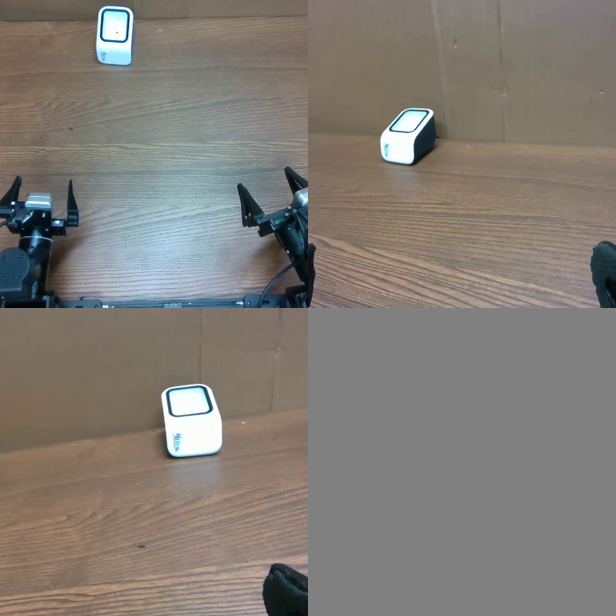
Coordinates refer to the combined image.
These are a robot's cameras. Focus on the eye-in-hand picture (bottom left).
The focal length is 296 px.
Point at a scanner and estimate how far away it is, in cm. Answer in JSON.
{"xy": [191, 419], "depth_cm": 47.9}
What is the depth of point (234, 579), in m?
0.284
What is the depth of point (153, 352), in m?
0.559
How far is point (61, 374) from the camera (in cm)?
58.5
